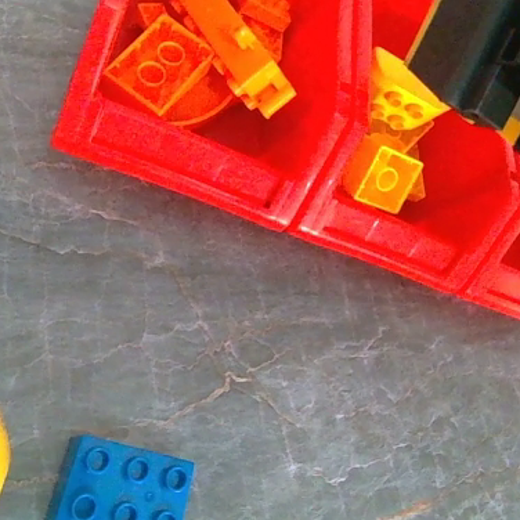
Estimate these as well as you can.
In this image, how far are the gripper's fingertips from the blue rectangular plastic brick seen at (x=125, y=491)? No need to be exact. roughly 14 centimetres
